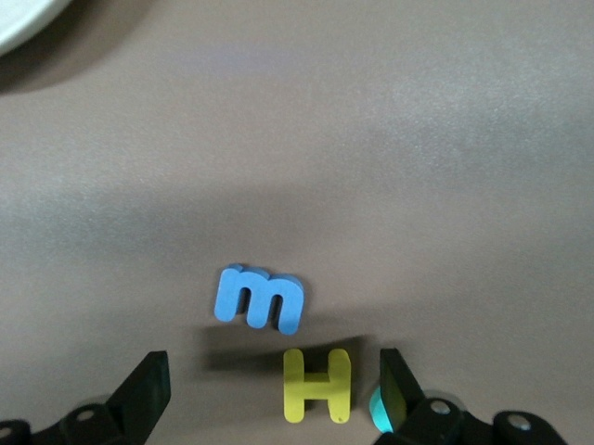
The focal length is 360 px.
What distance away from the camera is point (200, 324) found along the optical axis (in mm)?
162

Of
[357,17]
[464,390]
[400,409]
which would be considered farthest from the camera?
[464,390]

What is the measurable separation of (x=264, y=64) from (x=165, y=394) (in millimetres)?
141

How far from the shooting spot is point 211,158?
0.499ft

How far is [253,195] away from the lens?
6.05 inches

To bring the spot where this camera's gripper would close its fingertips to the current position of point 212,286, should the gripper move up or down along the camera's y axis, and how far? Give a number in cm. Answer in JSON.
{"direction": "up", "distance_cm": 3.2}

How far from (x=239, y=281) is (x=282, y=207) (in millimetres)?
36

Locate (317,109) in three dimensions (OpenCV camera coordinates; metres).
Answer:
(0.008, -0.047, 0.148)

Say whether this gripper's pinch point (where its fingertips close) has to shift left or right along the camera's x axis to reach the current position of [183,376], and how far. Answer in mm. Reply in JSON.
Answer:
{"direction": "left", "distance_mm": 43}

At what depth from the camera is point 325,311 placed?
160 millimetres

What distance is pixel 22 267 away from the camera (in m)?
0.16

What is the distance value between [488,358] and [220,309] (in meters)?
0.12

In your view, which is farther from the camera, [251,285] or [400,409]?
[251,285]

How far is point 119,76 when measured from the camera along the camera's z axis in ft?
0.49

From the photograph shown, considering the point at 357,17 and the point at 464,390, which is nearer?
the point at 357,17

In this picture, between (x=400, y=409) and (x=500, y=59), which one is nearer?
(x=400, y=409)

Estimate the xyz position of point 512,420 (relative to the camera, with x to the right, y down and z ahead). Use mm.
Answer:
(58, 53, 96)

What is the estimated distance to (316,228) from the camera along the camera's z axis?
0.15 m

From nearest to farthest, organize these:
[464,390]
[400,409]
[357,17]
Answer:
[400,409]
[357,17]
[464,390]

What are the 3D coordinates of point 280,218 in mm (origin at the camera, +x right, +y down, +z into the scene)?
(-8, -2, 155)

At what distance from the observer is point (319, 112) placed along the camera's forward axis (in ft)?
0.49

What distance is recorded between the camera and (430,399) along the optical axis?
10.9 cm

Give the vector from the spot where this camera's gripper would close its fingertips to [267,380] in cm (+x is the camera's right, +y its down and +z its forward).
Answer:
(-0.4, 1.3, 0.2)

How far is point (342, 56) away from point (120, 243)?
0.12 meters

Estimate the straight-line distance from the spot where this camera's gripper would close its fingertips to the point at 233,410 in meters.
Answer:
0.04

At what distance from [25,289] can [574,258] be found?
24.5 cm

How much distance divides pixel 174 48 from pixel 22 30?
50 millimetres
